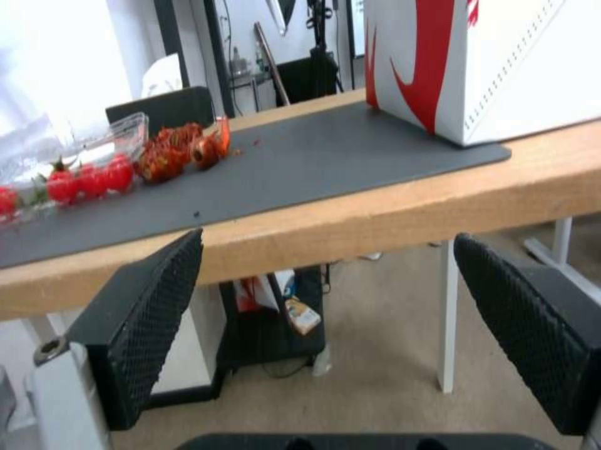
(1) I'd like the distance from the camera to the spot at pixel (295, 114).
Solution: 63.3 cm
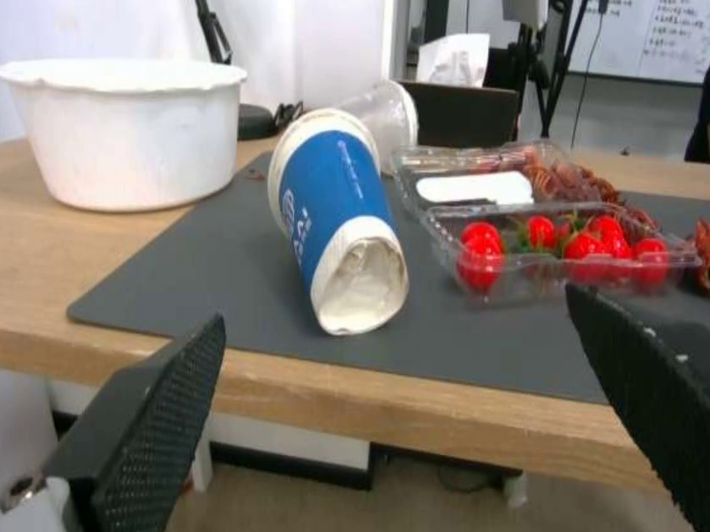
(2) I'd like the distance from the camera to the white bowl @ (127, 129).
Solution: 36.4 cm
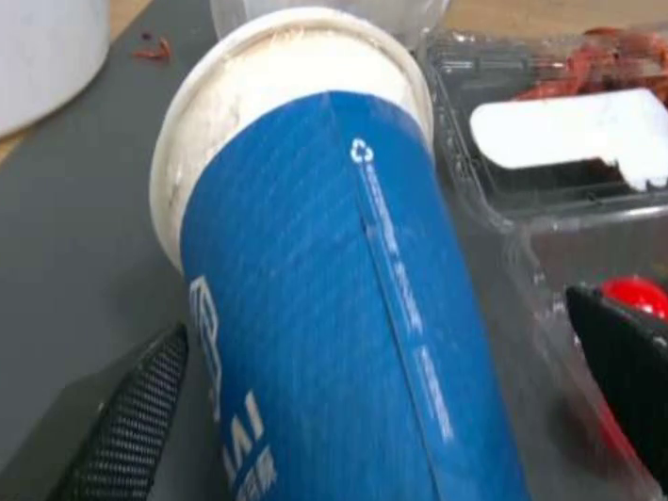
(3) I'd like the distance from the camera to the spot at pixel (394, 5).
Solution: 30.3 cm
